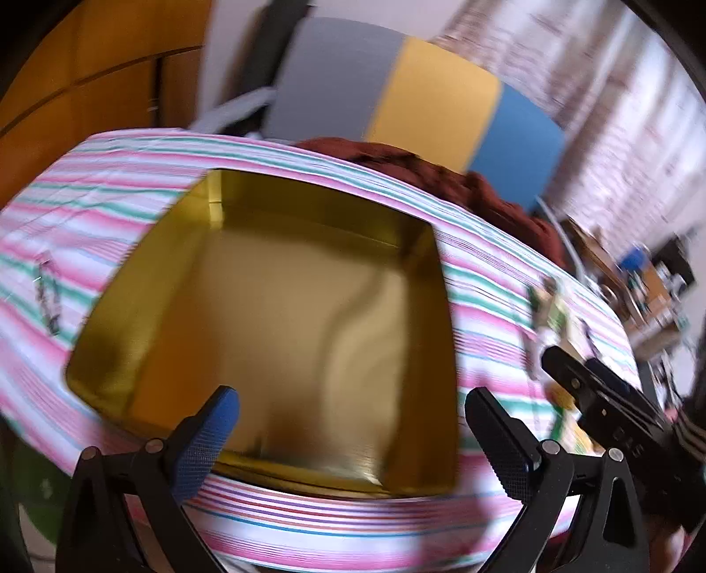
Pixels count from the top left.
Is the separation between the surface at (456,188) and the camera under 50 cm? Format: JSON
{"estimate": false}
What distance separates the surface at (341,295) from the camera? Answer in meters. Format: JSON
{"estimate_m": 0.262}
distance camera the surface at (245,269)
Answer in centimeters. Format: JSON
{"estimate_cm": 24.6}
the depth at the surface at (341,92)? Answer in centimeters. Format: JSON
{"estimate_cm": 70.2}
